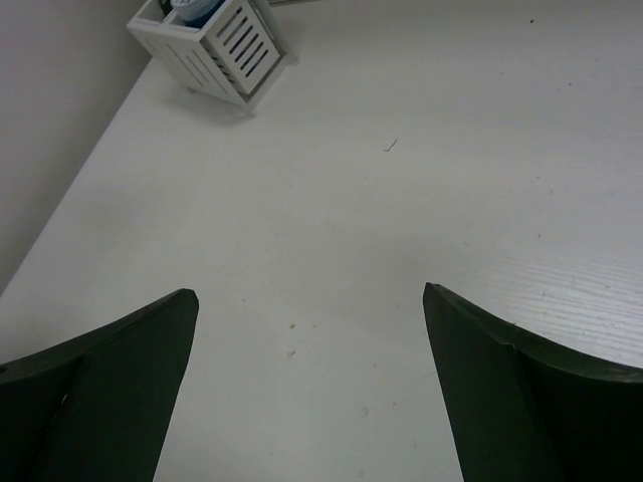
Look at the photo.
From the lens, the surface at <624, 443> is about fifty-five millimetres away.
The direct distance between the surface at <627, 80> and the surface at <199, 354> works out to five hundred two millimetres.
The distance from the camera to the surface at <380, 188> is four hundred twenty-six millimetres.
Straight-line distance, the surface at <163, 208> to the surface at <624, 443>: five hundred seventy-four millimetres.
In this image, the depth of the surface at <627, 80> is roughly three hundred sixty-eight millimetres.
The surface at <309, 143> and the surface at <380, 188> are one hundred twenty-five millimetres apart.
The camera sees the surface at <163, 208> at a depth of five hundred fifty-seven millimetres.
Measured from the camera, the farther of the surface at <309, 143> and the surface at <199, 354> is the surface at <309, 143>.
